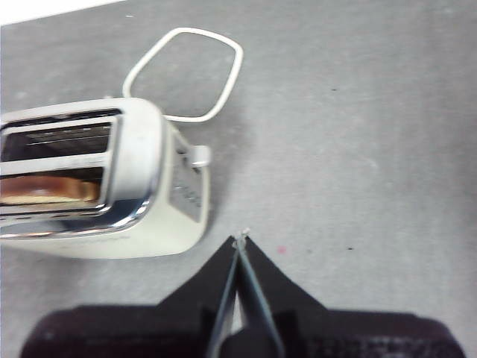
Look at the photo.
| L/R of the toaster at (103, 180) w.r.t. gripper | Left |
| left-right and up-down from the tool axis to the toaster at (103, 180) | Left by 0.14 meters, down by 0.05 meters |
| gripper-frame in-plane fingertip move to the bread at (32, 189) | Left by 0.19 meters, down by 0.05 meters |
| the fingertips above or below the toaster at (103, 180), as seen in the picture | Below |
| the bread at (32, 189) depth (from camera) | 0.31 meters |
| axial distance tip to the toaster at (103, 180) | 0.20 meters |
